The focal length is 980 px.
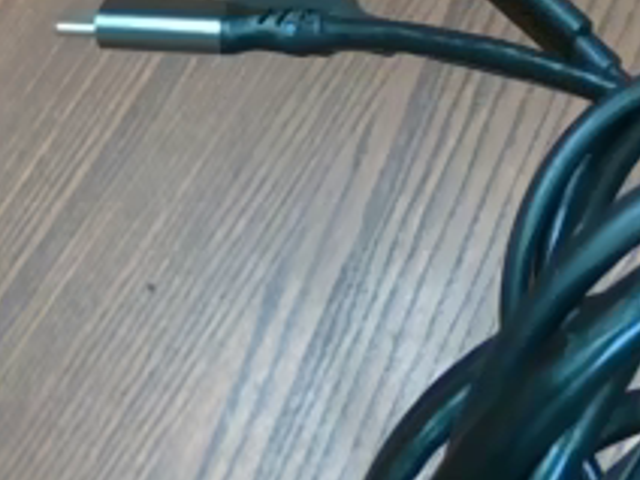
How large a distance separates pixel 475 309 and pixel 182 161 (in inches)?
5.51

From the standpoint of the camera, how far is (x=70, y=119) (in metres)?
0.443

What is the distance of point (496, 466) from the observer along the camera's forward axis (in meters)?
0.090

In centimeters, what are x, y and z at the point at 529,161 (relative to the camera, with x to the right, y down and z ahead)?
(8.8, -3.3, 40.2)

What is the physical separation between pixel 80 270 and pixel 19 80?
0.319ft

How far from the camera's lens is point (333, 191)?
0.411 m

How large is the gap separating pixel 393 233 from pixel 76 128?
147mm

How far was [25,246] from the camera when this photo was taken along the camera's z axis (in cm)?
42.4

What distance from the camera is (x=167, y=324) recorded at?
40.1 cm

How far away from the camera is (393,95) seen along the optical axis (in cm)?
42.3

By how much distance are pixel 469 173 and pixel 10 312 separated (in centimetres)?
19.5

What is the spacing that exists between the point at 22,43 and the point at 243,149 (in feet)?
0.386

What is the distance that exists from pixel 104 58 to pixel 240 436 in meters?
0.182

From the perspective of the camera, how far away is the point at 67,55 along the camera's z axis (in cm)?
45.5

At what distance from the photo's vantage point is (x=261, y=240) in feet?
1.338

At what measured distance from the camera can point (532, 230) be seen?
0.123 m

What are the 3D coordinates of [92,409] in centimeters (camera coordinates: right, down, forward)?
(-8.7, 6.6, 39.3)

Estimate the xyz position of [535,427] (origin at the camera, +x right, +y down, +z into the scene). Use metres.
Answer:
(0.020, 0.018, 0.091)
